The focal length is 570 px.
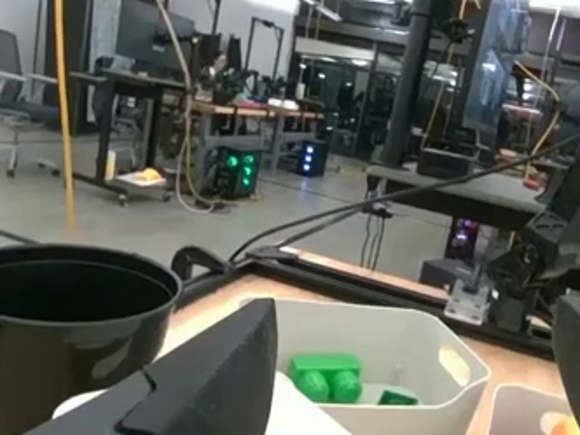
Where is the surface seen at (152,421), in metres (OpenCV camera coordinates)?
(-0.015, 0.022, 0.063)

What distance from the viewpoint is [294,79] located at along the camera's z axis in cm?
575.6

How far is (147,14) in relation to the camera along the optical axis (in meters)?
4.874

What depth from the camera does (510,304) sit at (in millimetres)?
715

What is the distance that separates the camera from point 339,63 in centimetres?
553.6

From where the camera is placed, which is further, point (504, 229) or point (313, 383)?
point (504, 229)

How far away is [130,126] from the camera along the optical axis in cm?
508.3

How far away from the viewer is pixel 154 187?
459.9 centimetres

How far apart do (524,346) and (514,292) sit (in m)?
0.073

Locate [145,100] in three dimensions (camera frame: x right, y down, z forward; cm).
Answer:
(-116.4, -96.1, 481.4)

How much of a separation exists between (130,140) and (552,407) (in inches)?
196.99

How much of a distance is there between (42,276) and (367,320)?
0.283 metres

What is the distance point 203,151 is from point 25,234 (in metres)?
1.698

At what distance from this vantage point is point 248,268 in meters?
0.826

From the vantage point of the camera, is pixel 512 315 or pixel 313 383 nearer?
pixel 313 383

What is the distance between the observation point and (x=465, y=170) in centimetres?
122.1

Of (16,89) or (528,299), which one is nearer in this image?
(528,299)

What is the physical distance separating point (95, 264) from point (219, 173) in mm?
4419

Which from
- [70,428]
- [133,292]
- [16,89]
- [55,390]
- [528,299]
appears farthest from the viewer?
[16,89]

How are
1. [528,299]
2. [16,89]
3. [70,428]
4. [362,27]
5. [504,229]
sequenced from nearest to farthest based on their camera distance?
[70,428]
[528,299]
[504,229]
[16,89]
[362,27]

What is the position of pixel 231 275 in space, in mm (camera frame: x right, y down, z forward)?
(-76, 77, 776)

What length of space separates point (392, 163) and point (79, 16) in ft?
15.448

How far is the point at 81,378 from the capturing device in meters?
0.355
